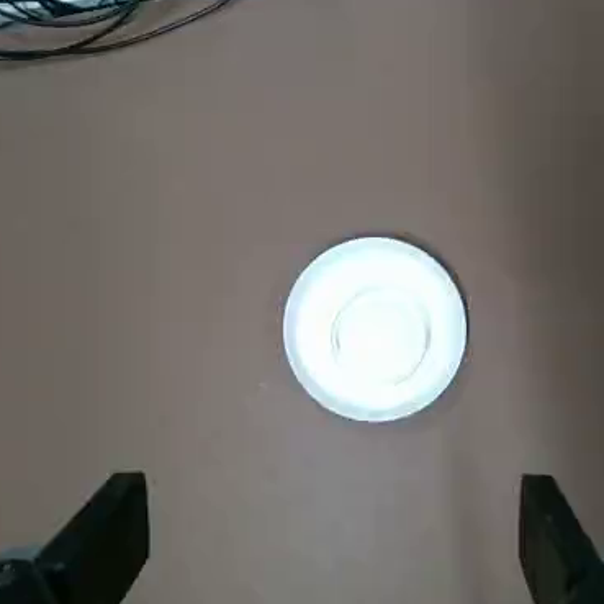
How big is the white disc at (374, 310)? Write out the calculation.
Real size ≈ 18.7 cm
Edges: (374, 238), (374, 421)
Size in pixels = 421 − 238 = 183 px
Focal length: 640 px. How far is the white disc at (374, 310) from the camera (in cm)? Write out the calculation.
Distance = focal length × real size ÷ size in pixels = 640 × 18.7 ÷ 183 = 65.4 cm
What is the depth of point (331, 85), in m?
0.672
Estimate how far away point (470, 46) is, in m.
0.657
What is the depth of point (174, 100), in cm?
69.1
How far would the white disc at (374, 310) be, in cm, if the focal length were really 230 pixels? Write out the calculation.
Distance = focal length × real size ÷ size in pixels = 230 × 18.7 ÷ 183 = 23.5 cm
